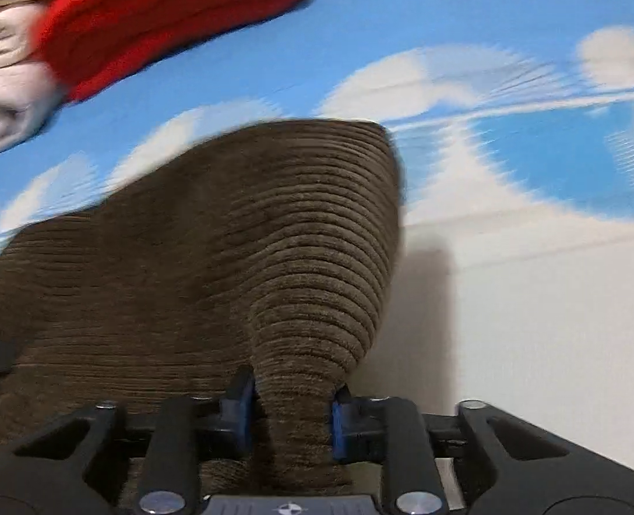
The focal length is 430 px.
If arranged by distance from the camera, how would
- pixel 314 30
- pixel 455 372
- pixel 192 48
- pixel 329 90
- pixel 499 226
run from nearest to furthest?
pixel 455 372
pixel 499 226
pixel 329 90
pixel 314 30
pixel 192 48

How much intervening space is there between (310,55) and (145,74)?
39.1 centimetres

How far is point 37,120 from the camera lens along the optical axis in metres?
0.83

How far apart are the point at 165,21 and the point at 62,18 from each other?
216 millimetres

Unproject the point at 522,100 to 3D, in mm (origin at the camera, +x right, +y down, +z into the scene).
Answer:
(205, -157, 379)

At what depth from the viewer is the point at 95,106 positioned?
0.77 m

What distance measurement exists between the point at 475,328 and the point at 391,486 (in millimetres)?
221

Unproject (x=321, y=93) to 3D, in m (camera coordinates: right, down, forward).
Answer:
(0.007, -0.195, 0.492)

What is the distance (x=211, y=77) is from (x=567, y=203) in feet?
1.80

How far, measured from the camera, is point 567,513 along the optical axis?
0.160 ft

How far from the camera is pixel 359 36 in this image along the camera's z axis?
1.860 ft

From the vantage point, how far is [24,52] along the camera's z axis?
75.1 cm

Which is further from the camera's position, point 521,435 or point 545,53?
point 545,53

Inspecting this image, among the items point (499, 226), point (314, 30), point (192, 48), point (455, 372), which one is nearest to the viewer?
point (455, 372)

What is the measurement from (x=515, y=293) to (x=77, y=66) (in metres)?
0.93

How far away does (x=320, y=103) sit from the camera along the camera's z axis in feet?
1.57

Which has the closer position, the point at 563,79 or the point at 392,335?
the point at 392,335

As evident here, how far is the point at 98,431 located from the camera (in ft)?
0.24

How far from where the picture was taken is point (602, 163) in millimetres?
303

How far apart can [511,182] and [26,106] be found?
3.177 ft

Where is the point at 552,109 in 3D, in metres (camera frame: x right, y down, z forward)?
(0.227, -0.143, 0.358)

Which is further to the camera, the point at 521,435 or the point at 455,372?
the point at 455,372

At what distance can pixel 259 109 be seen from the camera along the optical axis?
516mm
